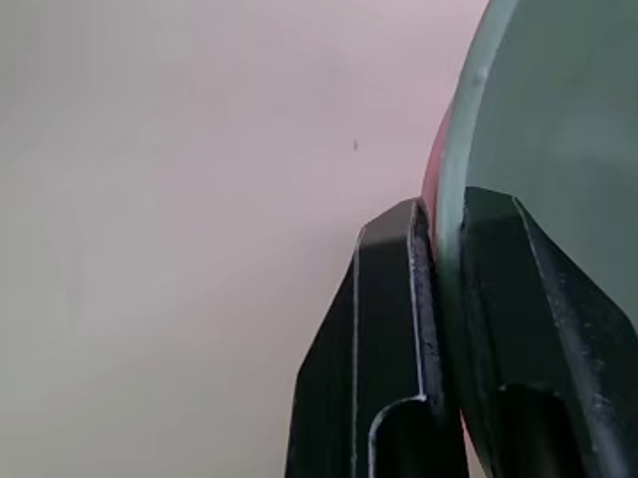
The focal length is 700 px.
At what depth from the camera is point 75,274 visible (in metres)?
0.163

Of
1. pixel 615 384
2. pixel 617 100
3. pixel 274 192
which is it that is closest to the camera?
pixel 615 384

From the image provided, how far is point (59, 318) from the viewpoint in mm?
162

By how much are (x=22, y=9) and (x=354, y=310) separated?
138 millimetres

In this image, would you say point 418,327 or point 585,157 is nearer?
point 418,327

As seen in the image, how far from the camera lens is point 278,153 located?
0.542ft

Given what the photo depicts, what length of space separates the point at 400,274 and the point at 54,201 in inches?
4.49

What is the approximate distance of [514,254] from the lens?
72 millimetres

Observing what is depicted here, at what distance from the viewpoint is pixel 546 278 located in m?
0.070

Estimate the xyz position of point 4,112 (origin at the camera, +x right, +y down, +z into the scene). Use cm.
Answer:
(-7.3, -3.0, 16.7)

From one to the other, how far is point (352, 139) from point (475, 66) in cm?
9.1

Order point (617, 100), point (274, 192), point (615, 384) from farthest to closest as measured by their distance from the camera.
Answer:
point (274, 192)
point (617, 100)
point (615, 384)

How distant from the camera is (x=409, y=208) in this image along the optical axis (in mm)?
84

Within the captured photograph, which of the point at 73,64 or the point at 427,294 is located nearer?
the point at 427,294

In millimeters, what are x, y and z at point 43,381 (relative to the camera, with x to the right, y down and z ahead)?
(-60, 31, 160)

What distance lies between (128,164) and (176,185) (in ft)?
0.040

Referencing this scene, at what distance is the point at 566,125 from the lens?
108mm

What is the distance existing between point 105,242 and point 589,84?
110 mm

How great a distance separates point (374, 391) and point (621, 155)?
0.242 ft

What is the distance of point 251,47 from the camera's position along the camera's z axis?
0.168 meters

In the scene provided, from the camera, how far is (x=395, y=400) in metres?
0.064

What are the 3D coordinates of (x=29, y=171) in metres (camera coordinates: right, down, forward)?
(-0.066, -0.016, 0.165)

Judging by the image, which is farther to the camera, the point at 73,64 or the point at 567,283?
the point at 73,64
